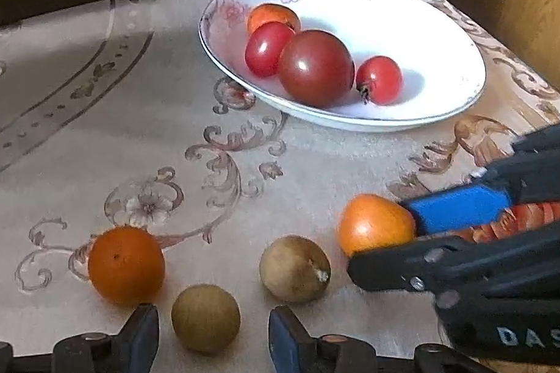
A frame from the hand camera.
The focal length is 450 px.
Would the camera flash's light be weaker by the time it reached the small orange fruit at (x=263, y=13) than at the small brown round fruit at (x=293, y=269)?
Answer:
yes
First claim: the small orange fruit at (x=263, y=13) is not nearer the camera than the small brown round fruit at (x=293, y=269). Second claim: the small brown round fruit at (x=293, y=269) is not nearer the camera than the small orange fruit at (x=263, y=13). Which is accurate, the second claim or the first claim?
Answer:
the first claim
